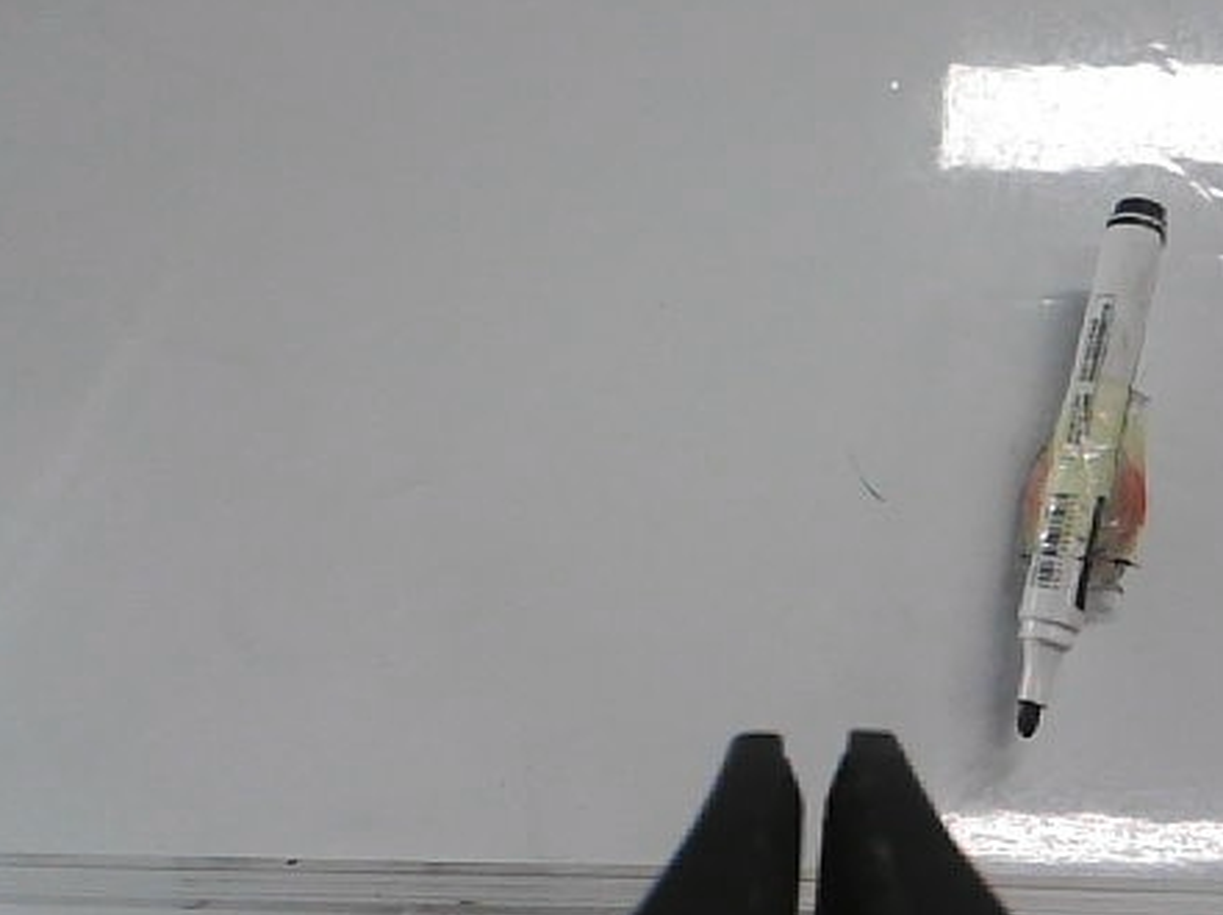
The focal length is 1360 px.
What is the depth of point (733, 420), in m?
0.352
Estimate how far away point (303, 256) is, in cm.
36.5
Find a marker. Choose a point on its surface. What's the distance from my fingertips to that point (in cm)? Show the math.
Where the fingertips would meet: pixel (812, 832), depth ~ 11.6 cm
Marker: pixel (1102, 386), depth ~ 33.3 cm
Ahead = object depth - fingertip depth = 33.3 - 11.6 = 21.7 cm
Right of the fingertips ~ 7.0 cm
Down from the fingertips ~ -4.7 cm
Distance = sqrt(ahead**2 + right**2 + down**2) = sqrt(21.7**2 + 7.0**2 + (-4.7)**2) = 23.3 cm
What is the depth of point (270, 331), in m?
0.357
